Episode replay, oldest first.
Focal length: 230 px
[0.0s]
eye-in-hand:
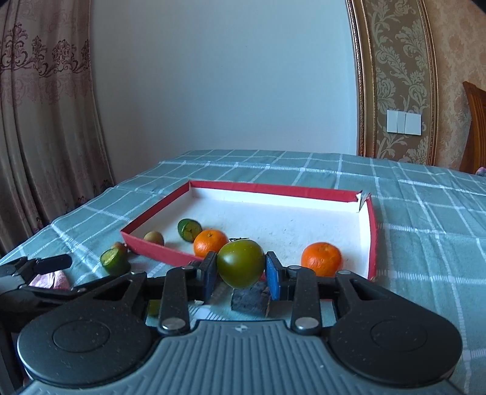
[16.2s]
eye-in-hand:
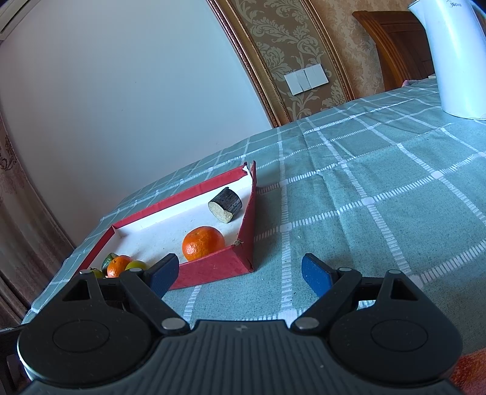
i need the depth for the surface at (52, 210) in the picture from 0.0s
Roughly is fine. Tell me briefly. Maybe 70 centimetres.
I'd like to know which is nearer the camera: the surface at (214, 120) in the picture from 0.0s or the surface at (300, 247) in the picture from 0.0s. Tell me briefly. the surface at (300, 247) in the picture from 0.0s
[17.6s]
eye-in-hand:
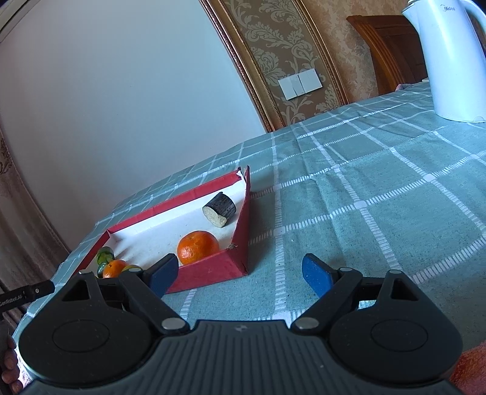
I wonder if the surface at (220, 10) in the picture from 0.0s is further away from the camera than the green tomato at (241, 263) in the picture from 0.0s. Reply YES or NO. YES
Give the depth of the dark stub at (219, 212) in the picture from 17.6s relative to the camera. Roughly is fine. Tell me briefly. 28 centimetres or so.
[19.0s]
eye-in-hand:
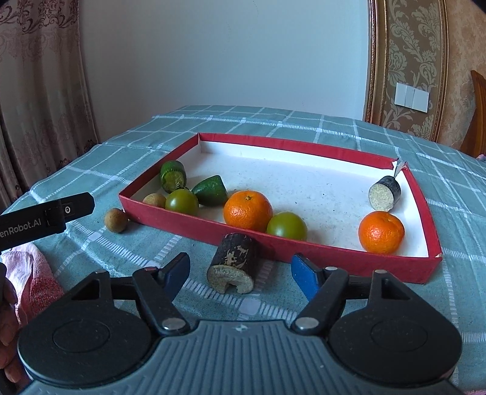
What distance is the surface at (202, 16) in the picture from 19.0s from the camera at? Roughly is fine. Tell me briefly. Close to 65 centimetres.
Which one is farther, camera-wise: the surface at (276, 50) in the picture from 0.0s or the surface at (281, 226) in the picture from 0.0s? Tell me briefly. The surface at (276, 50) in the picture from 0.0s is the farther one.
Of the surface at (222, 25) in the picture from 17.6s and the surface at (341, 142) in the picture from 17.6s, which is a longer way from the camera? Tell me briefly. It's the surface at (222, 25) in the picture from 17.6s.
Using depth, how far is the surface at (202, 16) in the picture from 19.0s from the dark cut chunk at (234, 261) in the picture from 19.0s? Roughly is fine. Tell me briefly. Approximately 92 centimetres.
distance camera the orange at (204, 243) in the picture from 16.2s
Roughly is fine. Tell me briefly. I'd say 22 centimetres.
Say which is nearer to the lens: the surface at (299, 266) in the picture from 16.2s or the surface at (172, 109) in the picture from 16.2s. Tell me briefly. the surface at (299, 266) in the picture from 16.2s
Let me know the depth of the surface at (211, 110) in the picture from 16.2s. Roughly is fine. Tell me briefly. 86 centimetres, roughly.
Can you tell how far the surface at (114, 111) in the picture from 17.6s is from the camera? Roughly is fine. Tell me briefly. About 82 centimetres.
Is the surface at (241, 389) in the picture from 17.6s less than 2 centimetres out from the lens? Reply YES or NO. NO
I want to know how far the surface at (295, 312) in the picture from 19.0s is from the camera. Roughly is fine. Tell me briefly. About 15 centimetres from the camera.
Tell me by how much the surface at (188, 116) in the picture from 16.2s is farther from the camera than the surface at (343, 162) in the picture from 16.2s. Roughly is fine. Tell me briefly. The surface at (188, 116) in the picture from 16.2s sits 58 centimetres further back.
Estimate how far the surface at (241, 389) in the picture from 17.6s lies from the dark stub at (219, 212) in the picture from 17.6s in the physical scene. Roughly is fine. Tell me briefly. It's about 25 centimetres.
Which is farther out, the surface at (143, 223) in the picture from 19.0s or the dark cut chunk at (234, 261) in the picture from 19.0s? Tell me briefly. The surface at (143, 223) in the picture from 19.0s, I'd say.
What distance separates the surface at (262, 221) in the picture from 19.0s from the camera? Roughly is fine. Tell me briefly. I'd say 19 centimetres.
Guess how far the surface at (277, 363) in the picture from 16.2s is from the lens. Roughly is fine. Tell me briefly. Roughly 4 centimetres.
